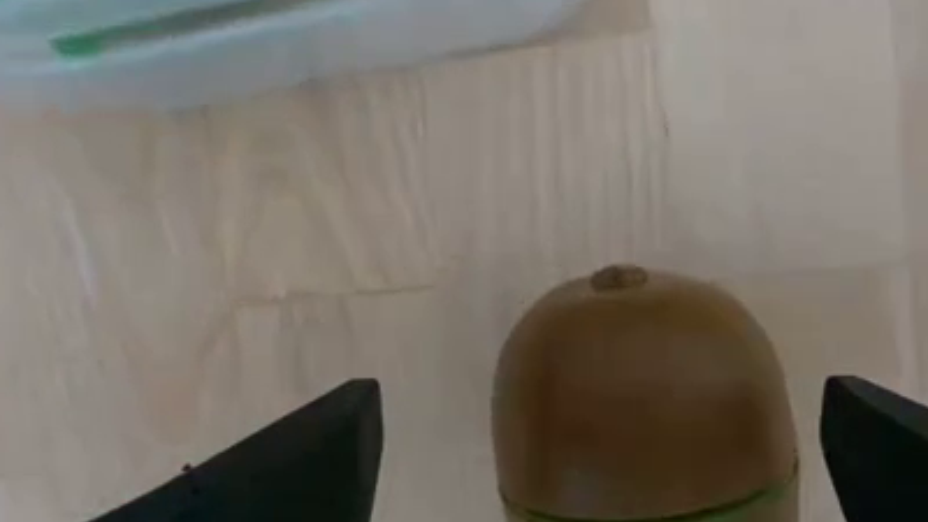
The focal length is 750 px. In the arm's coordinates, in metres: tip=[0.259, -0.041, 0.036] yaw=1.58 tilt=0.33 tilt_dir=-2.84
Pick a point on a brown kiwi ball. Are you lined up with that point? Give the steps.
Brown kiwi ball: at (646, 455)
Spot straight below the gripper: (601, 404)
Error right in the image ≈ 0.006 m
Error up in the image ≈ -0.007 m
Image right, in the arm's axes = (cos(yaw), sin(yaw)) = (cos(1.58), sin(1.58)) = (-0.009, 1.000)
Image up, in the arm's axes = (-sin(yaw), cos(yaw)) = (-1.000, -0.009)
Move = error right × image right + error up × image up = 0.006 × (-0.009, 1.000) + (-0.007) × (-1.000, -0.009) = (0.007, 0.006) m
New position = tip + move = (0.259, -0.041) + (0.007, 0.006) = (0.266, -0.035) m
Distance to move = √(0.007² + 0.006²) = 0.009 m
Lined up (within 0.02 m)? 0.009 < 0.02, so yes
